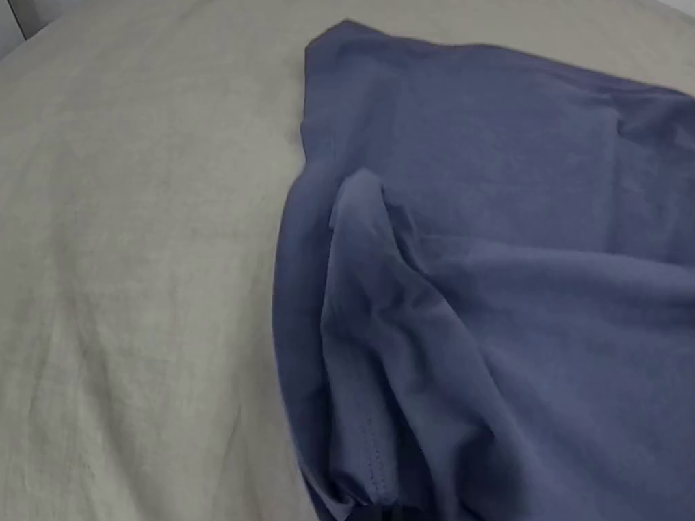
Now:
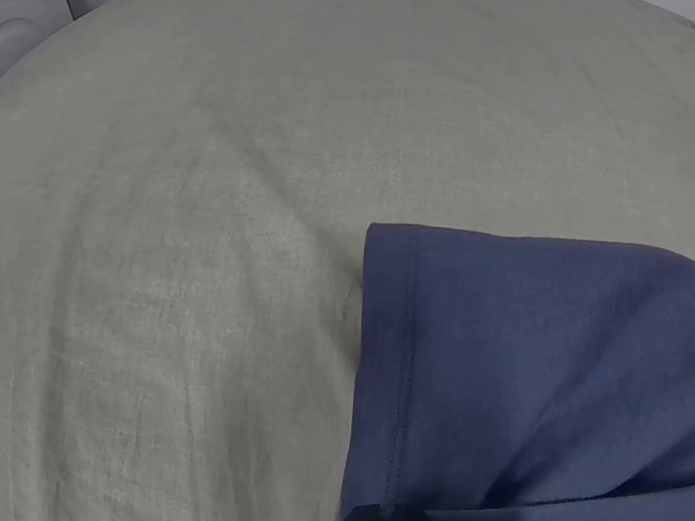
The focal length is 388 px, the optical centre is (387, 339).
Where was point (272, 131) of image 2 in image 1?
[115, 313]
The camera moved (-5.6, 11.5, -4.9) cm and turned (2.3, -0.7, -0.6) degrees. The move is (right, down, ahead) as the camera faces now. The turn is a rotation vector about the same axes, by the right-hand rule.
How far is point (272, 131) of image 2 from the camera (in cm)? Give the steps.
Match in image 1: (115, 313)
Lens distortion: too large to triangulate
Depth ~ 20.2 cm
